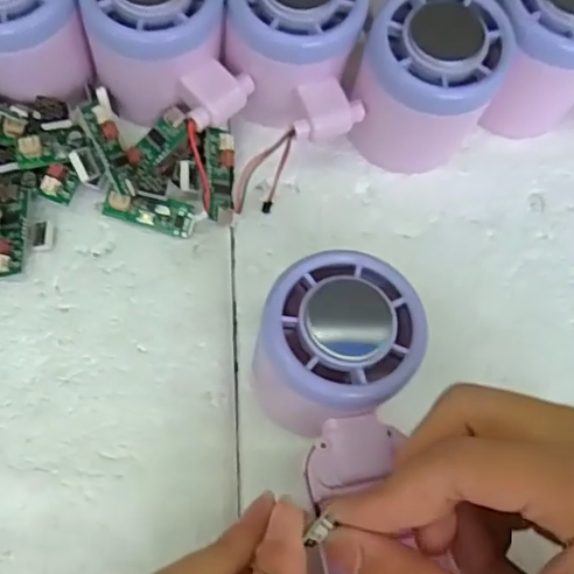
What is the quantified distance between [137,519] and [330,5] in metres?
0.214

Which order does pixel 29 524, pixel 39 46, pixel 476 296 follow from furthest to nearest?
pixel 476 296, pixel 39 46, pixel 29 524

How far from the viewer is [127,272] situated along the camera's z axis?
0.278 metres

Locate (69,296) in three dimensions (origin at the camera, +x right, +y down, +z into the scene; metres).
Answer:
(-0.093, 0.004, 0.270)

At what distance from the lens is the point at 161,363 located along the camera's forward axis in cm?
26.3

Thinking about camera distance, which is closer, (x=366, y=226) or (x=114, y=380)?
(x=114, y=380)

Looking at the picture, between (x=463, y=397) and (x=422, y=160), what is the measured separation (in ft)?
0.472

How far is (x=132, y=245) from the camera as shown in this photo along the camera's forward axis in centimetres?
28.3

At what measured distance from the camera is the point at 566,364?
28.8cm

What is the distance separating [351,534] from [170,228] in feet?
0.496

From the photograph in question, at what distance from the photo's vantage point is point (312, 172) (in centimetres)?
30.6

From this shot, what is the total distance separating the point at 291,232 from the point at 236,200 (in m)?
0.028

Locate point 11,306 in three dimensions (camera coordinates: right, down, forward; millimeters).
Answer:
(-116, 8, 265)

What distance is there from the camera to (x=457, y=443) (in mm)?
188

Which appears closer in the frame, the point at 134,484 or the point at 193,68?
the point at 134,484

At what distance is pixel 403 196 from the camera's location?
0.308m

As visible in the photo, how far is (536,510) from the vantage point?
0.171 metres

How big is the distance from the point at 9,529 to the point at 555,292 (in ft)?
0.818

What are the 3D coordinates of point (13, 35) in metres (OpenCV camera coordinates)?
(-0.107, -0.097, 0.258)

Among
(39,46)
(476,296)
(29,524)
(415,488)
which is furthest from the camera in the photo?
(476,296)

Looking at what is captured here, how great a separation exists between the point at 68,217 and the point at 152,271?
1.75 inches

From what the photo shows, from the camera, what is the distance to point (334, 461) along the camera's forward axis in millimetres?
224

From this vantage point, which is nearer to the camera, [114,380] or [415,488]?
[415,488]
